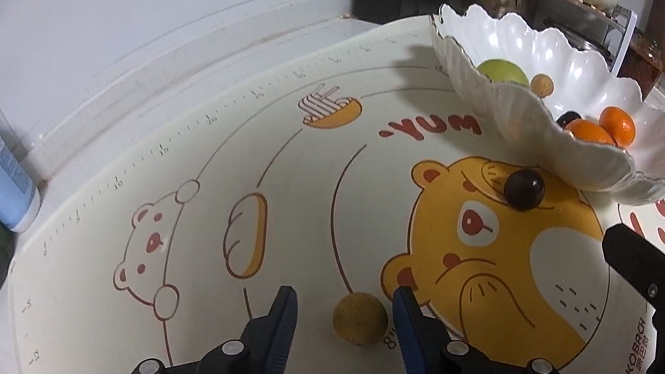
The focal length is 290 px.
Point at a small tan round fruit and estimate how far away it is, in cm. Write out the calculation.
Location: (359, 317)
Edge pixels: (335, 308), (386, 328)
Span in pixels = √((386 − 335)² + (328 − 308)²) = 55 px
Actual span ≈ 2.3 cm
Distance = focal length × actual span / span in pixels = 290 × 2.3 / 55 = 12.1 cm
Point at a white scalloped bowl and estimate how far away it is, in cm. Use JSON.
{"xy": [470, 31], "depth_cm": 24.3}
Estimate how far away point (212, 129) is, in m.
0.217
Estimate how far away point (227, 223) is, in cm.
16.2
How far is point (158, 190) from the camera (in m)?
0.179
